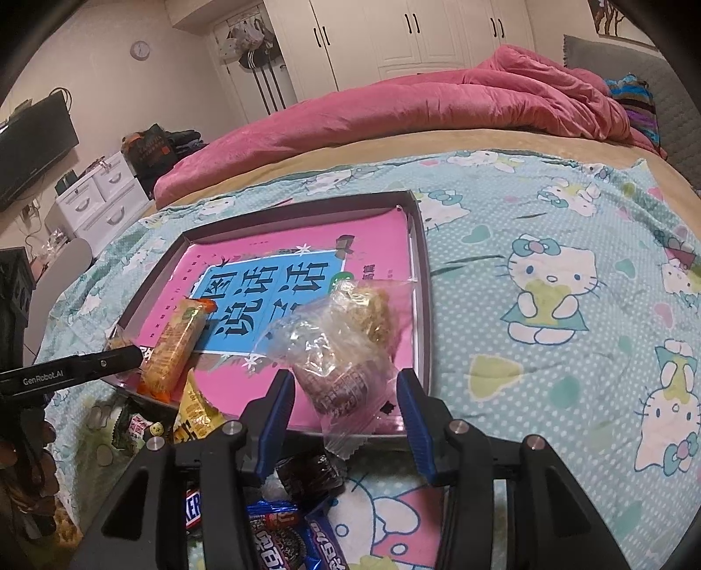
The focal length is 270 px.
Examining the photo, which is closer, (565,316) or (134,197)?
(565,316)

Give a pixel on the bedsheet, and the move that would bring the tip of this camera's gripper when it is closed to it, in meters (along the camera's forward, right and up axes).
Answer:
(547, 350), offset (0.007, 0.127, 0.008)

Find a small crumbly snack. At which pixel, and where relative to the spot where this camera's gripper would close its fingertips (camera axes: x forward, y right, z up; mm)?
[372,307], offset (22, 13, 36)

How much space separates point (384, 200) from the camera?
25.8 cm

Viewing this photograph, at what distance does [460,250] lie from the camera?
0.215 metres

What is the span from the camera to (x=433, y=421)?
3.19 inches

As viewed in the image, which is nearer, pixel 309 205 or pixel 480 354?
pixel 480 354

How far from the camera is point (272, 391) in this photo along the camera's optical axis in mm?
97

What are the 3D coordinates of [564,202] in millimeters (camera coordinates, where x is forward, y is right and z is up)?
(222, 256, 123)

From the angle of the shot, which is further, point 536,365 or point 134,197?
point 134,197

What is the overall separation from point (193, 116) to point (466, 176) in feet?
9.415

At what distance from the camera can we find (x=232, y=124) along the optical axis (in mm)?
2487

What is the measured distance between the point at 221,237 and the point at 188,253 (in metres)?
0.055

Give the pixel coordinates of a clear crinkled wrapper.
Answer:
(340, 381)

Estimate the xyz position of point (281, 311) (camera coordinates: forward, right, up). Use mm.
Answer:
(210, -52, -4)

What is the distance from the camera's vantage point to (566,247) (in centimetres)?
18.2

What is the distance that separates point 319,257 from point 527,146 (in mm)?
472

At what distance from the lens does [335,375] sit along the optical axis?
10.8 cm

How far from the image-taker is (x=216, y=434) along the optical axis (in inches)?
2.78

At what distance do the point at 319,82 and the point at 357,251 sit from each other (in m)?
2.559
